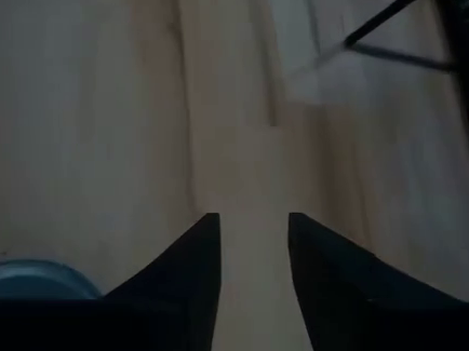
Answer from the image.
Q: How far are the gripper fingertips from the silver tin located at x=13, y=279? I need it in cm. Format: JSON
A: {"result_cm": 12}
